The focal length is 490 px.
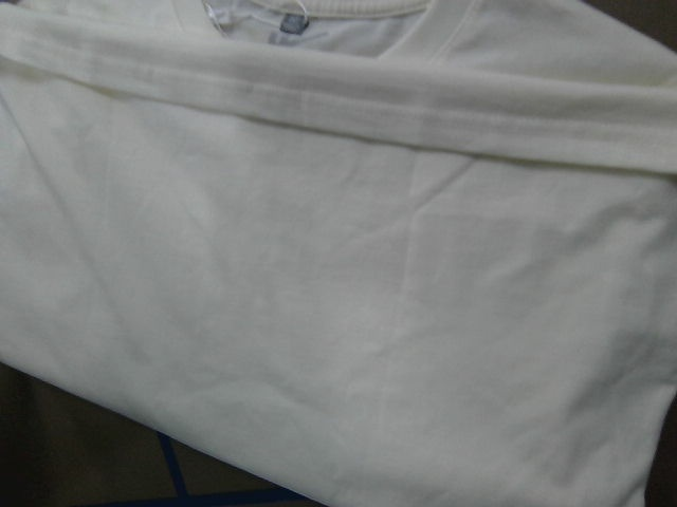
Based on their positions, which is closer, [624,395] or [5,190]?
[624,395]

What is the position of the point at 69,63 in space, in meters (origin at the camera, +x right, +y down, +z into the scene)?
(-0.183, -0.127, 0.330)

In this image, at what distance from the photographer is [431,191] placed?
0.275m

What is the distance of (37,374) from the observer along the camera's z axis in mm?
384

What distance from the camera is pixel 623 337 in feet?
0.829

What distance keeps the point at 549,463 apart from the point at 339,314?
142 mm

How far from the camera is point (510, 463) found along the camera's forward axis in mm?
273

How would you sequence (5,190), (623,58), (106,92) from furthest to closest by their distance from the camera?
(5,190)
(106,92)
(623,58)

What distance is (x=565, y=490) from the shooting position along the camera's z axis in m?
0.266

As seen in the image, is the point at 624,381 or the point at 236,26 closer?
the point at 624,381

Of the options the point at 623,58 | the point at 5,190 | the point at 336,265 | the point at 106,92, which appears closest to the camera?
the point at 623,58

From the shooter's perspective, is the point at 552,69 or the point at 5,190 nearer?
the point at 552,69

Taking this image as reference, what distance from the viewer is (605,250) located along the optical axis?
0.250m

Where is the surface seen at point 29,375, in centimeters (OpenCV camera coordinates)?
(-25.4, 10.1, 39.8)

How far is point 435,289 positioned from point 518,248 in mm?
50

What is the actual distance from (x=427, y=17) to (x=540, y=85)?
0.070 meters

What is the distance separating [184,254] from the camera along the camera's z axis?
329 millimetres

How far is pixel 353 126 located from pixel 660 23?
6.20 inches

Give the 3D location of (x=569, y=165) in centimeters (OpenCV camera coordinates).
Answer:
(11.8, -4.5, 25.2)

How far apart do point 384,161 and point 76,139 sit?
0.721ft

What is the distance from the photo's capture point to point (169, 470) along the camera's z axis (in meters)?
0.359

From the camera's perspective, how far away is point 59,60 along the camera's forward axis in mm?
332

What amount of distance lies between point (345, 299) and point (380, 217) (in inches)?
2.11
